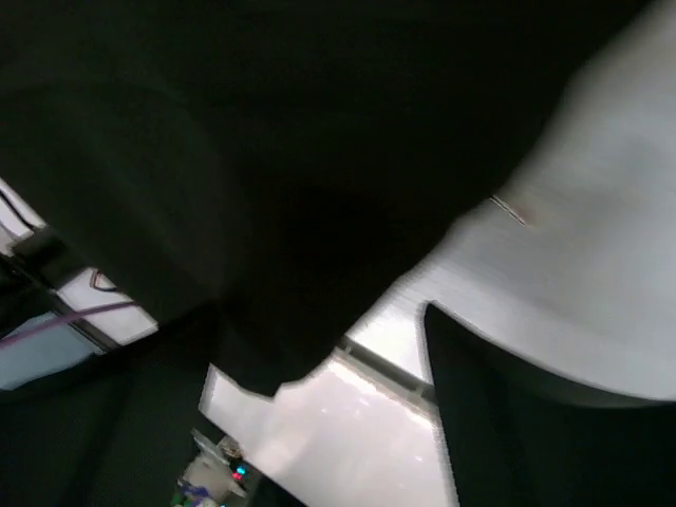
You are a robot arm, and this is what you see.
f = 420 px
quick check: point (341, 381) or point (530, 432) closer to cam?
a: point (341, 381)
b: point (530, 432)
b
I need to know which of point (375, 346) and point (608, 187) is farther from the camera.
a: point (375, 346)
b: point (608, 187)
a
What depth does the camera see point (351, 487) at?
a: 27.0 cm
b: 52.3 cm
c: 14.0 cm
b
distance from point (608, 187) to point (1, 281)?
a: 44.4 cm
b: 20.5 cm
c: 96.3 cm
a
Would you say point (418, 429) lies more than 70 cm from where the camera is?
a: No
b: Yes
a
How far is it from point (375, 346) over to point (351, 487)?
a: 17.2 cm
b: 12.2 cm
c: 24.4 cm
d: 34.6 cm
d
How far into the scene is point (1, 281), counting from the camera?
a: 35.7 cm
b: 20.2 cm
a
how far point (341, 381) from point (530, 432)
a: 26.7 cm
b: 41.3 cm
a
